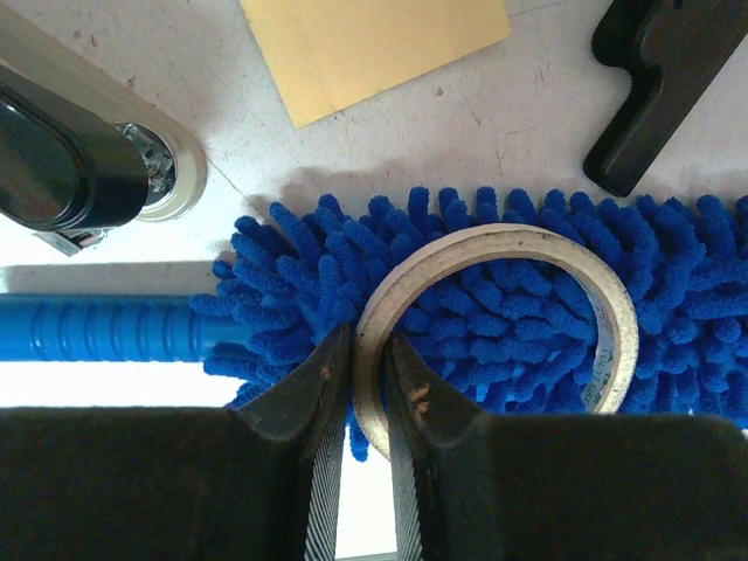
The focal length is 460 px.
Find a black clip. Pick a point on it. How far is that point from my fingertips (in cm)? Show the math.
Where the fingertips would meet: at (368, 339), depth ~ 14.9 cm
Black clip: at (673, 46), depth ~ 14.1 cm
Ahead = object depth - fingertip depth = 14.1 - 14.9 = -0.8 cm
Right of the fingertips ~ 9.4 cm
Down from the fingertips ~ -9.1 cm
Distance = sqrt(ahead**2 + right**2 + down**2) = sqrt((-0.8)**2 + 9.4**2 + (-9.1)**2) = 13.1 cm
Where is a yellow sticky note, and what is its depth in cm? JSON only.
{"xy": [333, 53], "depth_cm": 15.0}
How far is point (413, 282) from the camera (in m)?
0.13
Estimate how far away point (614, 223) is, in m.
0.16
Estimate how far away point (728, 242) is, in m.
0.16
